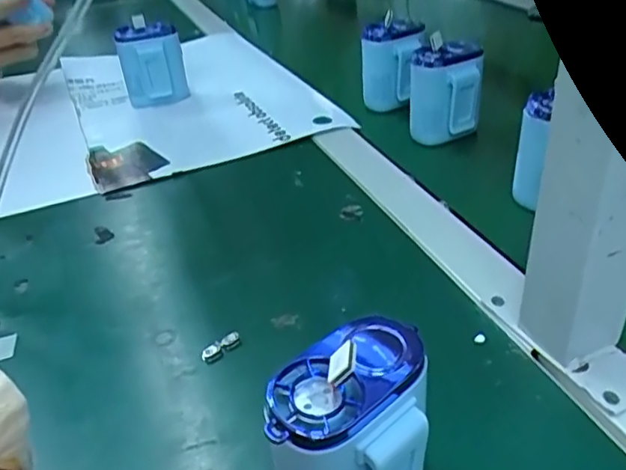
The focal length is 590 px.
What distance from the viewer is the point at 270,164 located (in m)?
0.53

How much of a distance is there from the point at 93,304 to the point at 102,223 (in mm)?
102

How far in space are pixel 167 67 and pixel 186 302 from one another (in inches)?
13.20

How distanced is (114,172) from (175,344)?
0.863 ft

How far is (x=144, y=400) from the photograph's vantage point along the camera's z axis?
32.5 centimetres

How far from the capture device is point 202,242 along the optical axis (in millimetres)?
451

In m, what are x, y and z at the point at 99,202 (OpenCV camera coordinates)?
(-0.182, -0.028, 0.508)

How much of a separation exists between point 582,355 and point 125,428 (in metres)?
0.24

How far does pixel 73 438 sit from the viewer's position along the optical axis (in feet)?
1.03

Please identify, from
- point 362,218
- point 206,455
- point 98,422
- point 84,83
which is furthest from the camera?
point 84,83

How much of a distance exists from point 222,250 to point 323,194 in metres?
0.10

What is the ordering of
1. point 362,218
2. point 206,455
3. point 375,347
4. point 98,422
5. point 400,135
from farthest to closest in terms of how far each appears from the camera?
point 400,135
point 362,218
point 98,422
point 206,455
point 375,347

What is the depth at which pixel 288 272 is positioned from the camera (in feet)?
1.34

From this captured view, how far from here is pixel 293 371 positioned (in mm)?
223

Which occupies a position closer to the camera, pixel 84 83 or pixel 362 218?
pixel 362 218

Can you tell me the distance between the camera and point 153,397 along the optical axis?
324mm

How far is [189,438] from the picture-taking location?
0.970 feet

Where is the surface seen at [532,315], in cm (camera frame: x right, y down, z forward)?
(12.0, 4.4, 32.4)

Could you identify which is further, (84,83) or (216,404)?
(84,83)

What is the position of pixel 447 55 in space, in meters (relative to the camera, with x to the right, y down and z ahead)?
(0.114, -0.153, 0.506)

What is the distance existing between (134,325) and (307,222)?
149 mm

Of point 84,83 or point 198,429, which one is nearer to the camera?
point 198,429

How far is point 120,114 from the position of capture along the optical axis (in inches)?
26.92
